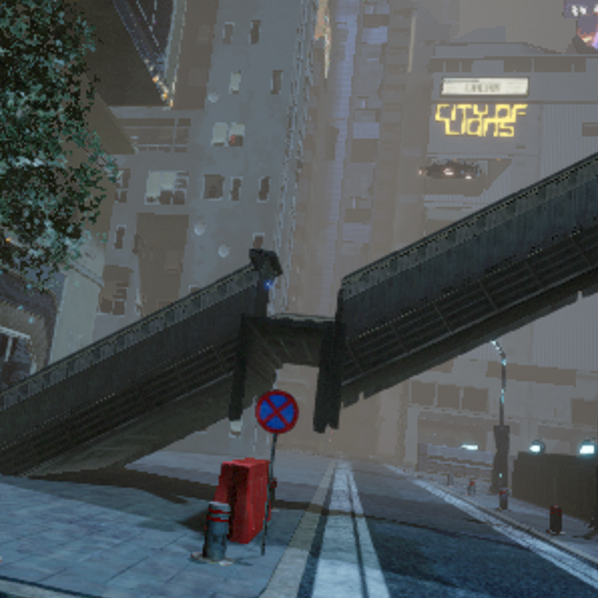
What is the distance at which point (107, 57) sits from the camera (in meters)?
19.2

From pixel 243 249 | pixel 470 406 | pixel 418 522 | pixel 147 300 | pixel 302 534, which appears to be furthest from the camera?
pixel 470 406

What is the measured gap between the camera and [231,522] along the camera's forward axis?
26.4 ft

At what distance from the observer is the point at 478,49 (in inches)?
3393

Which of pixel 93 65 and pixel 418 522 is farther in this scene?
pixel 93 65

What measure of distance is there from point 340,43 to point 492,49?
854 inches

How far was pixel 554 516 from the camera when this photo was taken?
15.9 m

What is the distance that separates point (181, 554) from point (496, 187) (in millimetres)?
77533

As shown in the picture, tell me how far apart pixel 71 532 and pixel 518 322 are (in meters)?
10.8

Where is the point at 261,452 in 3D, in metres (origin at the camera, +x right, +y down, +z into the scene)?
(-2.36, 8.74, 36.58)

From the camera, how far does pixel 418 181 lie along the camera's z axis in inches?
3263

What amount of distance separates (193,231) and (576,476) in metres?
20.0

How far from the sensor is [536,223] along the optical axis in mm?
10889

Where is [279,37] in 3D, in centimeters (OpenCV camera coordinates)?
(-132, -1409, 3524)

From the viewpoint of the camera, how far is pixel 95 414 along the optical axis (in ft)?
34.5

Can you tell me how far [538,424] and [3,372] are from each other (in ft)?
219

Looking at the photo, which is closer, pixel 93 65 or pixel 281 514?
pixel 281 514

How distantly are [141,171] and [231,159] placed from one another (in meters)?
4.98

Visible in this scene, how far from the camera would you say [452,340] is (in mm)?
11643

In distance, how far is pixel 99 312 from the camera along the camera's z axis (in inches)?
1348

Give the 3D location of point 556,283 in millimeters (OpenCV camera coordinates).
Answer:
(3718, -214, 10584)

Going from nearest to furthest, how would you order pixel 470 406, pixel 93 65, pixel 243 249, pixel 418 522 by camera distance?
pixel 418 522
pixel 93 65
pixel 243 249
pixel 470 406

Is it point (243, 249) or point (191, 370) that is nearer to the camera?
point (191, 370)
